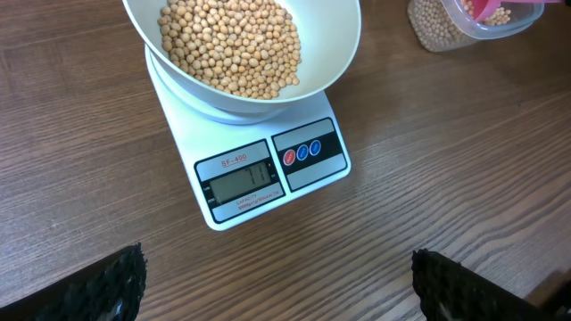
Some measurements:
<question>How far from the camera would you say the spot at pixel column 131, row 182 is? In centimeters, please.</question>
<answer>Roughly 24.2 centimeters.</answer>
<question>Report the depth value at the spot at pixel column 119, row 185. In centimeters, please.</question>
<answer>23.9 centimeters.</answer>
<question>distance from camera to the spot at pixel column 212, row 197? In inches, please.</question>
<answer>It's 9.6 inches away.</answer>
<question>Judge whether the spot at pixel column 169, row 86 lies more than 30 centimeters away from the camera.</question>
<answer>No.</answer>
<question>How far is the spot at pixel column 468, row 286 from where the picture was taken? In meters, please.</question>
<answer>It's roughly 0.074 meters from the lens.</answer>
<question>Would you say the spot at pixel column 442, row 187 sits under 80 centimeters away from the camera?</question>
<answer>Yes.</answer>
